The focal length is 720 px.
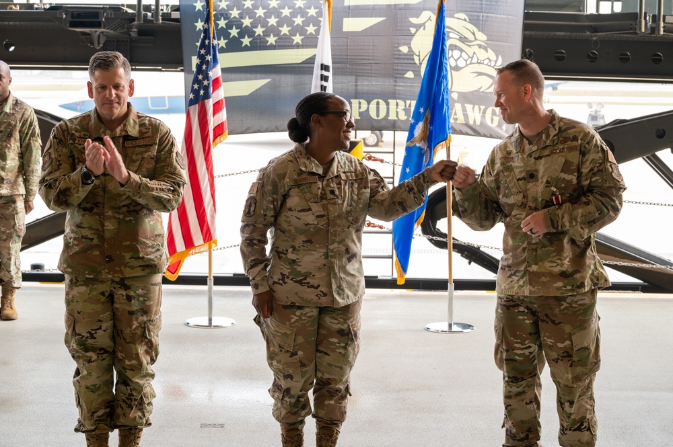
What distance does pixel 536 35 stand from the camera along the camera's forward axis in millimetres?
5789

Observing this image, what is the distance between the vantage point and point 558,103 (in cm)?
2122

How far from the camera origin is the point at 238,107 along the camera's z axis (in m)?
5.87

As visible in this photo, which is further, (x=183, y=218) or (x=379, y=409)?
(x=183, y=218)

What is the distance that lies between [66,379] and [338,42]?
332 centimetres

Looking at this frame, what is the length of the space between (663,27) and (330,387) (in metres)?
4.45

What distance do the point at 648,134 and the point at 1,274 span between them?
529 centimetres

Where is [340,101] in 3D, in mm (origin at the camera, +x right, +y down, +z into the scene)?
(15, -423, 2508)

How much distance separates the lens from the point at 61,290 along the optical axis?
19.5ft

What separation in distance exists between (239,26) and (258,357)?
111 inches

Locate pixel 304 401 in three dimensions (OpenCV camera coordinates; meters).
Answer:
(-0.11, 0.64, 2.59)

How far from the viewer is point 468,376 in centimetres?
398

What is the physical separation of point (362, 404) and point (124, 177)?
172 centimetres

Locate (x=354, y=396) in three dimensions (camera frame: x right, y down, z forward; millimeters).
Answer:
(90, 872, 3645)

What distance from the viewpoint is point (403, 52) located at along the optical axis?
224 inches

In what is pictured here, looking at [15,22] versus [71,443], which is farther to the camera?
[15,22]

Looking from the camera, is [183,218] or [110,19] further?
[110,19]

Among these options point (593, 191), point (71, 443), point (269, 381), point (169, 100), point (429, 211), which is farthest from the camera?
point (169, 100)

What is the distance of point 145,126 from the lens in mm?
2637

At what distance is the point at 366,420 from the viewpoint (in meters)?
3.29

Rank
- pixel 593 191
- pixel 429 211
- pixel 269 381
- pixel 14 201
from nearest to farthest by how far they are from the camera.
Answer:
pixel 593 191 < pixel 269 381 < pixel 14 201 < pixel 429 211

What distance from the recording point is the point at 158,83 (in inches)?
449

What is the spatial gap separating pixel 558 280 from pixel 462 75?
136 inches
